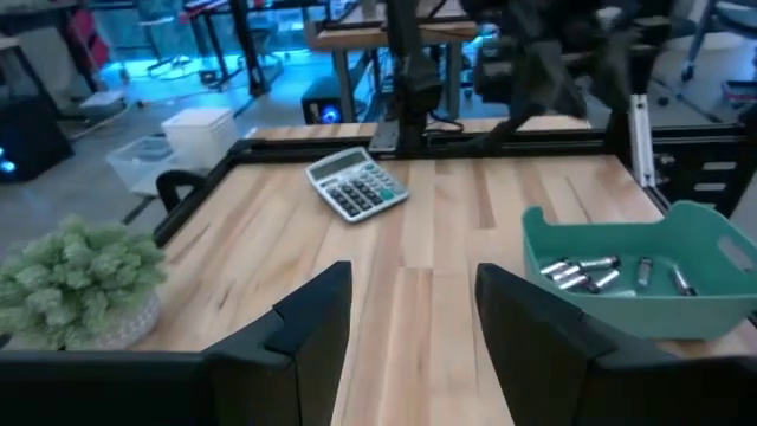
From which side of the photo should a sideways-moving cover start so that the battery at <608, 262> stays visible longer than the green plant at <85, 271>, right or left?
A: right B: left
B
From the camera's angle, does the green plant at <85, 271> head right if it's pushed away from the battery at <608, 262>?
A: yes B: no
B
